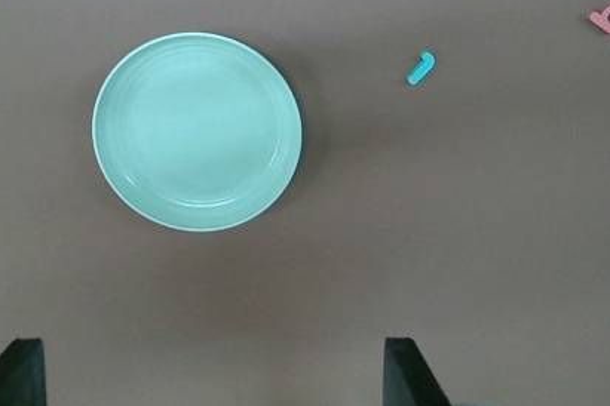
Does a 4 in opening suffice to grasp the green plate located at <196, 119> across its width? True or false?
false
What's the range from the camera to the green plate located at <196, 119>? I need it in inches. Leave out the unit.
22.0
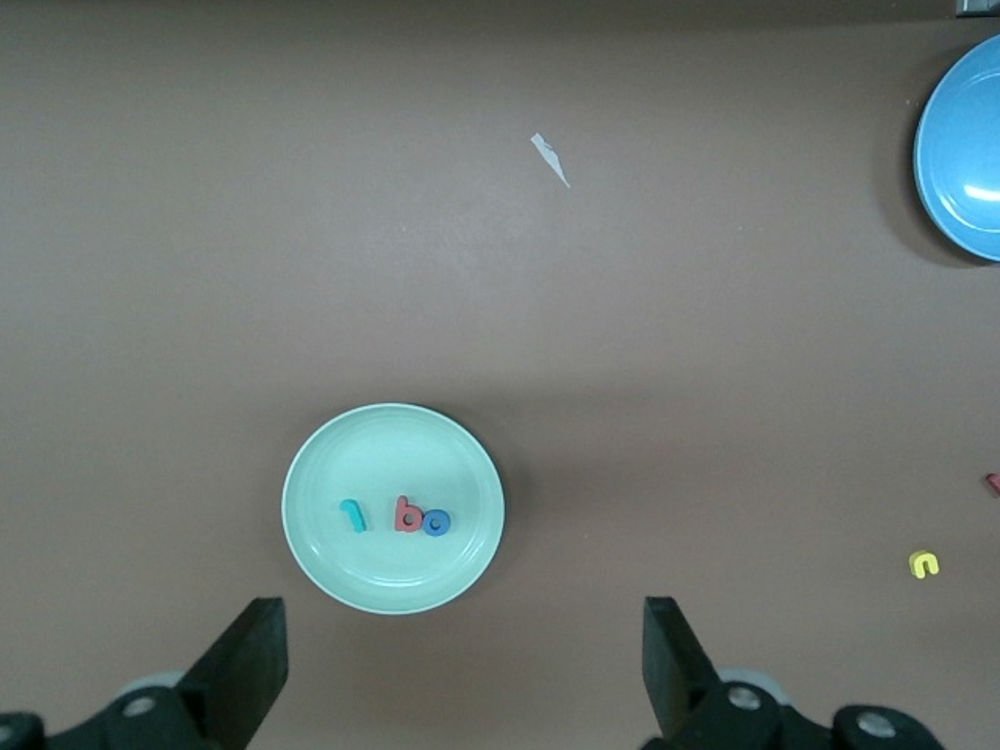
What's the range from the camera to the green plate located at <383, 452>? I need it in inches. Leave out the unit.
21.8
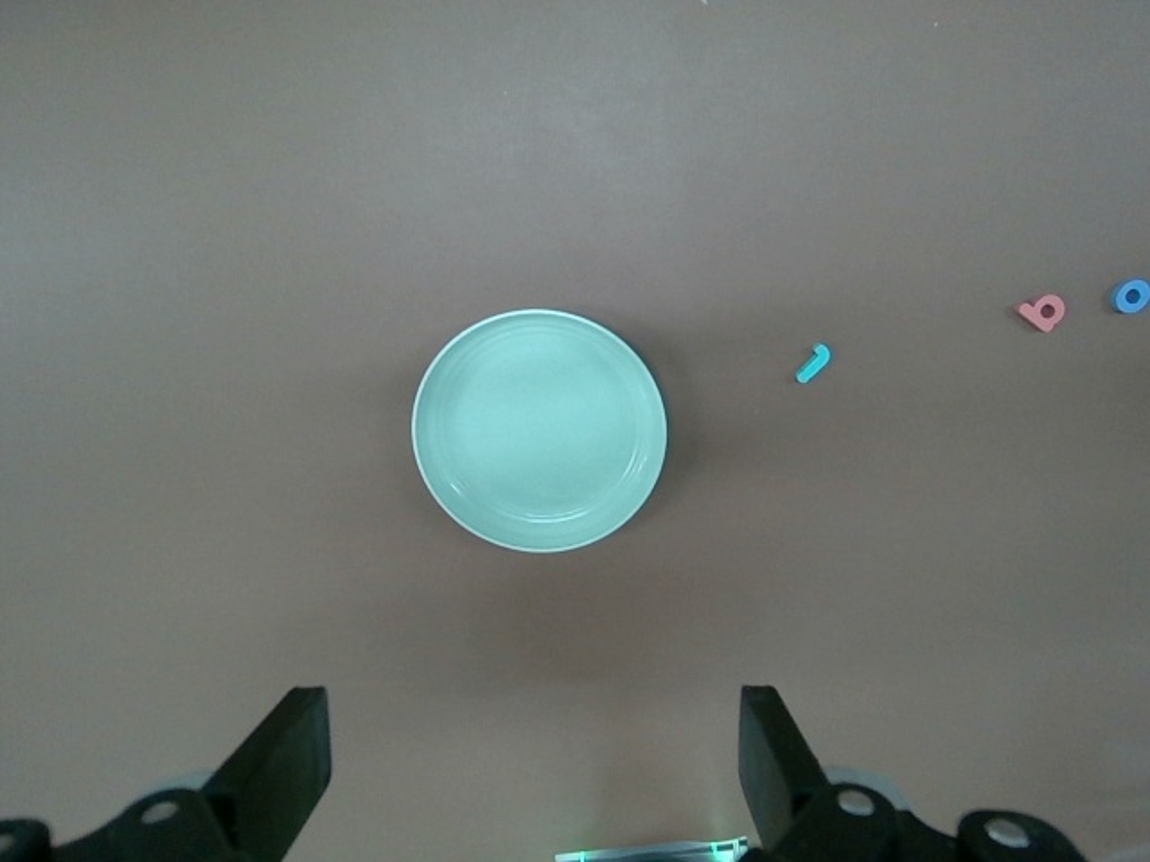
What's the range from the camera to the green plate located at <541, 417>? I need it in inches. Leave out the unit.
21.9
